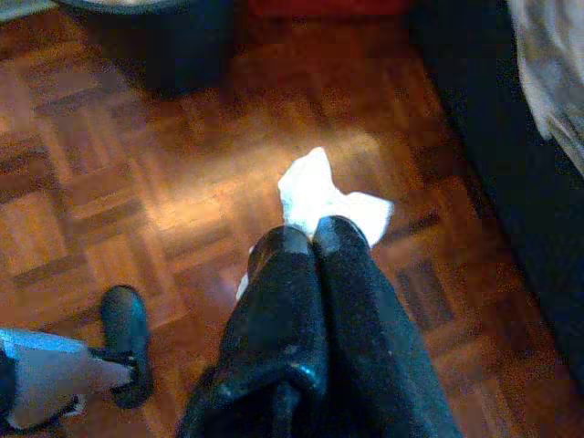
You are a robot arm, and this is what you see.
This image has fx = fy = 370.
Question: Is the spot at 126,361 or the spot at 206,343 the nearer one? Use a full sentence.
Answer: Between the spot at 126,361 and the spot at 206,343, the one that comes first in depth is the spot at 126,361.

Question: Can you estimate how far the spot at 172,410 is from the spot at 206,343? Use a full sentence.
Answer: The estimated distance from the spot at 172,410 to the spot at 206,343 is 0.123 metres.

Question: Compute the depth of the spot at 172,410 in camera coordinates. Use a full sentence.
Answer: The distance from the camera to the spot at 172,410 is 0.627 metres.

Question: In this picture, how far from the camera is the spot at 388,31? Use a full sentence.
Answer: The estimated depth of the spot at 388,31 from the camera is 0.719 metres.

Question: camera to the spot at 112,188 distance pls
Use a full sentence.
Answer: In camera coordinates, the spot at 112,188 has a depth of 0.649 metres.

